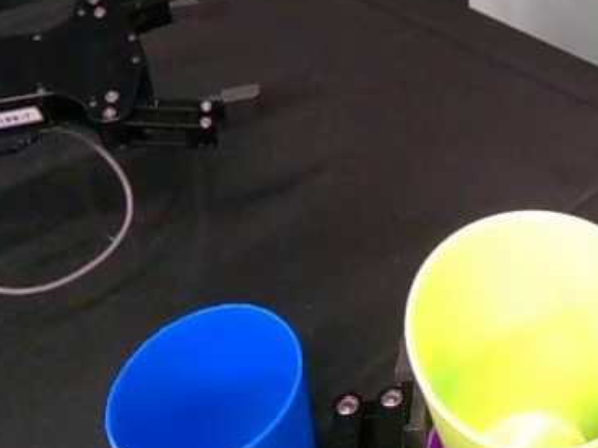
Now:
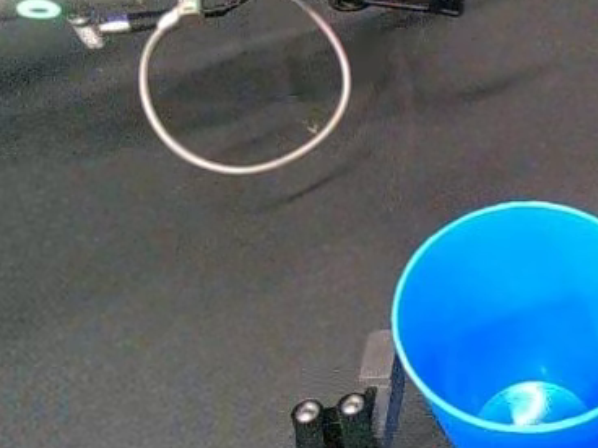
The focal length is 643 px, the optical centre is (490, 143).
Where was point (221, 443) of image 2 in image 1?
out of view
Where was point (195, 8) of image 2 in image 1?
out of view
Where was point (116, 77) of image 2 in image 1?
out of view
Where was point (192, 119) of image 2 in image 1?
out of view
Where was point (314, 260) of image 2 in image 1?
[105, 357]
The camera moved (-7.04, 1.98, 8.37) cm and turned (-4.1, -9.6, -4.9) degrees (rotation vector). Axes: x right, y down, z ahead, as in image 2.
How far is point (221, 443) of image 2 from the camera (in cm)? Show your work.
Match in image 1: out of view, so can't triangulate
Estimated depth ≈ 21.6 cm
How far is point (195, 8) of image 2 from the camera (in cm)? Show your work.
Match in image 1: out of view, so can't triangulate
Estimated depth ≈ 23.1 cm
